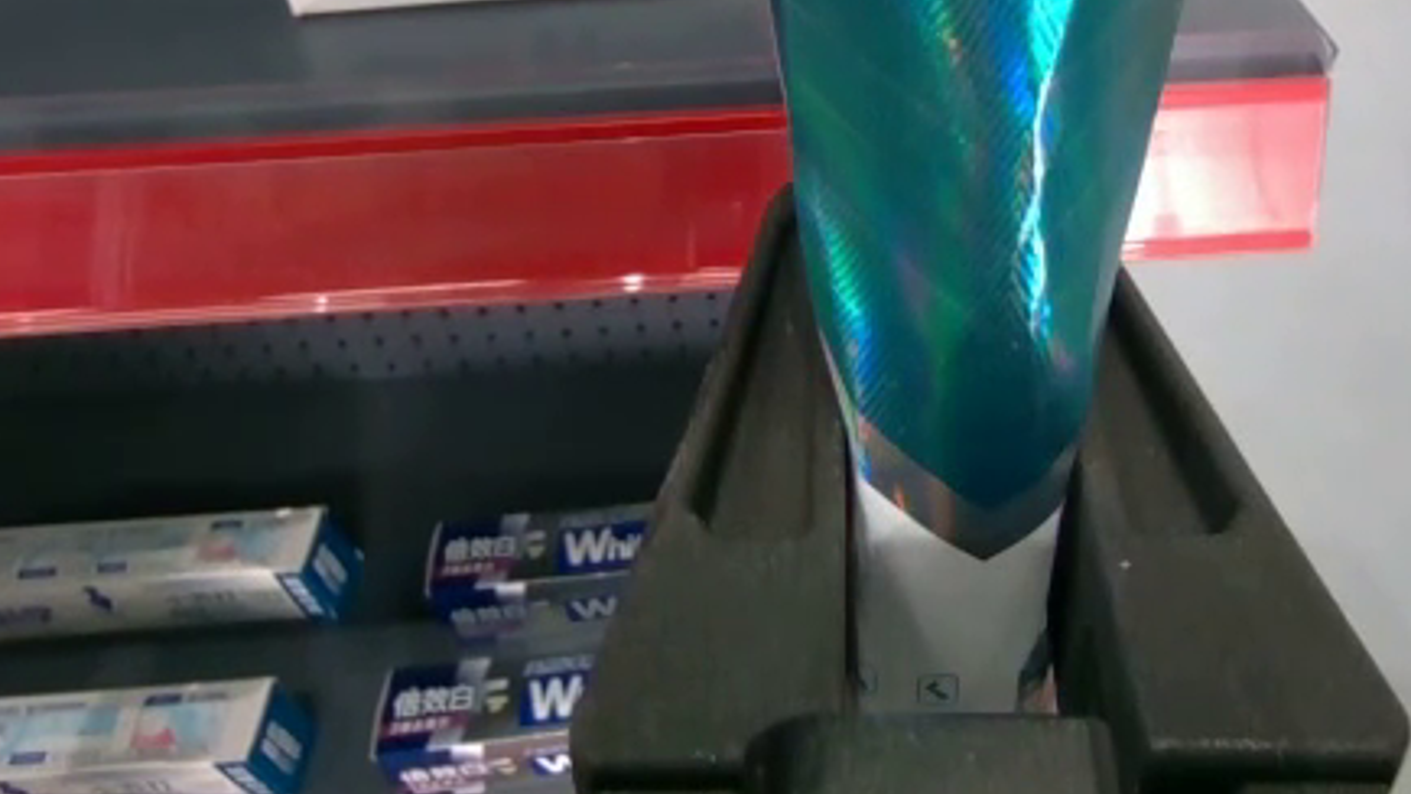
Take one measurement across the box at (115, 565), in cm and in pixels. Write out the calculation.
Real size: about 6.4 cm
Opposite edges: (112, 520), (120, 631)
Size in pixels = sqrt((120 - 112)^2 + (631 - 520)^2) = 111 px
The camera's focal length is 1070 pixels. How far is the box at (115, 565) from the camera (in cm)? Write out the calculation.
Distance from the camera = focal length * real size / size in pixels = 1070 * 6.4 / 111 = 61.7 cm
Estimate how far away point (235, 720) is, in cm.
49.5
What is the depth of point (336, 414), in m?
0.699
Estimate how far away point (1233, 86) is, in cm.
23.6
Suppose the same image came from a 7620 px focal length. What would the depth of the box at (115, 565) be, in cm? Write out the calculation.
Distance from the camera = focal length * real size / size in pixels = 7620 * 6.4 / 111 = 439.4 cm
